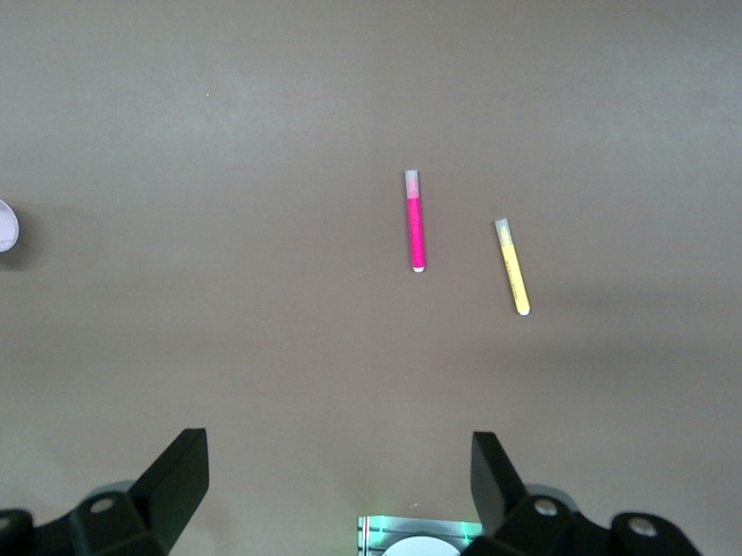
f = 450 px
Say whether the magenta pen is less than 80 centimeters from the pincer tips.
yes
